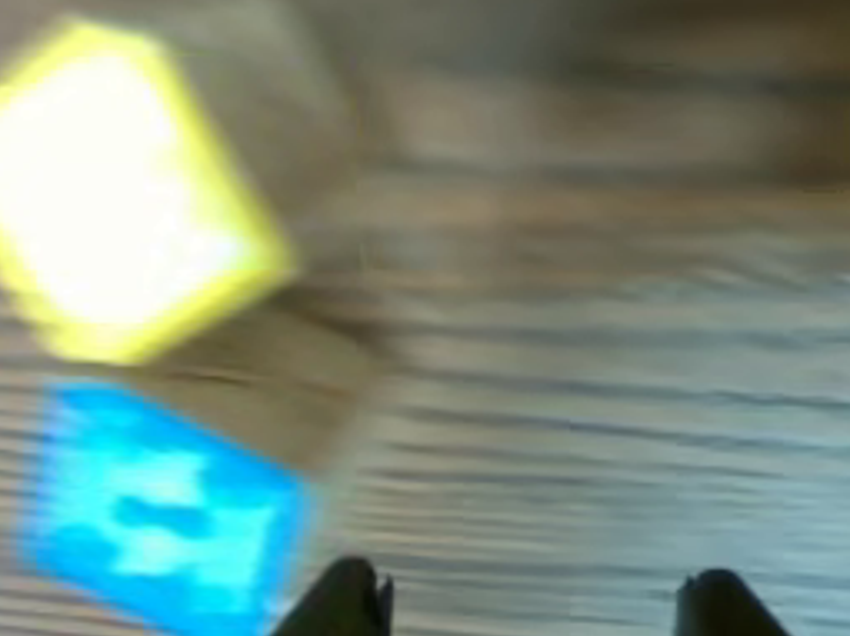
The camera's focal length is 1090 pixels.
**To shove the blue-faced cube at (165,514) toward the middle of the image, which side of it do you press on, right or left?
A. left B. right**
A.

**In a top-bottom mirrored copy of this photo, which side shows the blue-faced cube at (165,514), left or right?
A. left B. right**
A.

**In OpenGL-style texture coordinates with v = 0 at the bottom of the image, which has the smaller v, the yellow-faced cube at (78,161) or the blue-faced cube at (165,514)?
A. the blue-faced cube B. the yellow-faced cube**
A.

